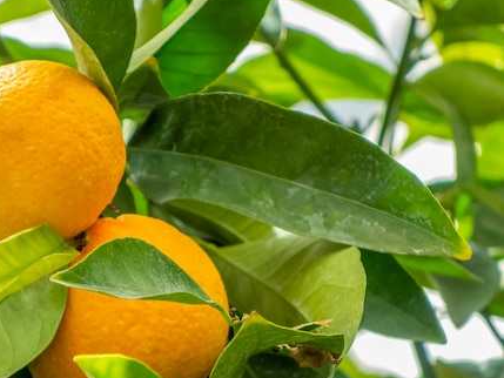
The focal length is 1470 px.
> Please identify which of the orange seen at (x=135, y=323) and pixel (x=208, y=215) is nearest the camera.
The orange seen at (x=135, y=323)
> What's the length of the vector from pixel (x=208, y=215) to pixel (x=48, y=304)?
About 11.2 centimetres
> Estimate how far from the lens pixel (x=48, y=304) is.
About 46.5 centimetres
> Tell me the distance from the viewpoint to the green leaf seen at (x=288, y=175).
About 50.3 centimetres
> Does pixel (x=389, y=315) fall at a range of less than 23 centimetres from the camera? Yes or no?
No
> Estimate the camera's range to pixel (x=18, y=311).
About 46.0 centimetres
